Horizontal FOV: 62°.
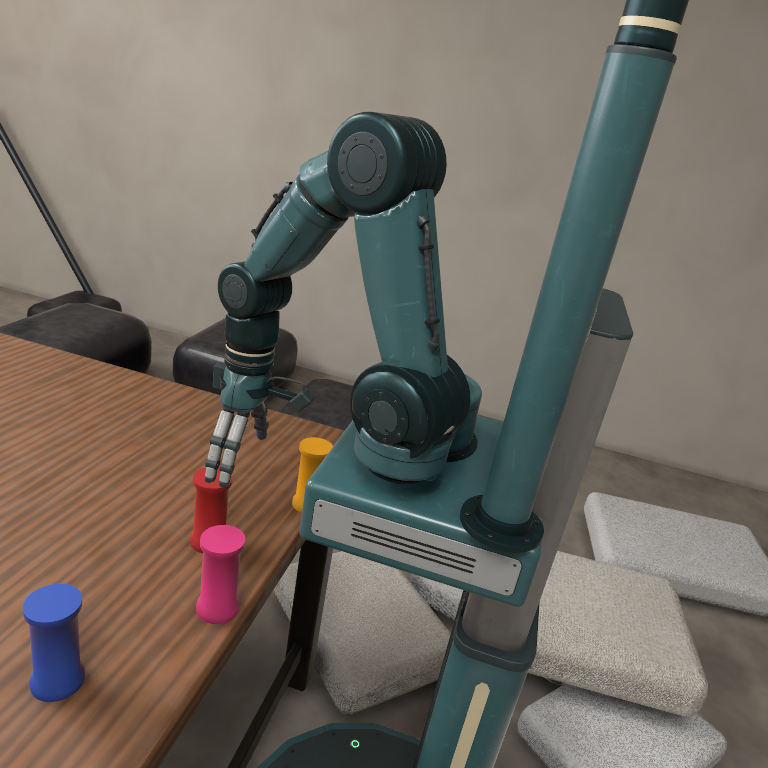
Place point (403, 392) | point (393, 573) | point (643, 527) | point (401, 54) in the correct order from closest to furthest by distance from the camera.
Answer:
point (403, 392) < point (393, 573) < point (643, 527) < point (401, 54)

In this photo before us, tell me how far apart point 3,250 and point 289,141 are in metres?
2.069

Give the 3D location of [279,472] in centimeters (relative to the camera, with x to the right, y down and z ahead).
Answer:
(-21.4, 18.1, 130.1)

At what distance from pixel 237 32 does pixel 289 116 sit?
459 millimetres

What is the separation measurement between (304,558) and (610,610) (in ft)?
3.050

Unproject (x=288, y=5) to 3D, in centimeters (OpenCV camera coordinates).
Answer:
(-45.5, -180.3, 302.9)

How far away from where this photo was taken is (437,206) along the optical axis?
318.4 cm

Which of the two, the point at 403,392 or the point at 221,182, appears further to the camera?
the point at 221,182

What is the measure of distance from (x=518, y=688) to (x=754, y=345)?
278.4 centimetres

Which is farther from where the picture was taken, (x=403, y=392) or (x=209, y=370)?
(x=209, y=370)

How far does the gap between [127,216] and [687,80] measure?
2.951 metres

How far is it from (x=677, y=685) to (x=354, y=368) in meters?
2.351

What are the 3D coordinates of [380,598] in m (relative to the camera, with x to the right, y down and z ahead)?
(-0.011, 0.658, 1.951)

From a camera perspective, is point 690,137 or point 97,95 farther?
point 97,95

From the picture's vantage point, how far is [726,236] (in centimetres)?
289.5

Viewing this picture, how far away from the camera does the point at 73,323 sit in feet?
9.352

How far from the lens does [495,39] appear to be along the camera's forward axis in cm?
285.3

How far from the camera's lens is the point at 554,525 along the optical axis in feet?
2.378

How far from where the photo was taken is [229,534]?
90.7cm

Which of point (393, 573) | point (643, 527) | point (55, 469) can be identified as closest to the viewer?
point (55, 469)

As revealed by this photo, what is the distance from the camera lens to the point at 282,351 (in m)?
3.236

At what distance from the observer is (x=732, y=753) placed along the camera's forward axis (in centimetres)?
179.6

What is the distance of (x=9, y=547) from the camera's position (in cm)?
99.1
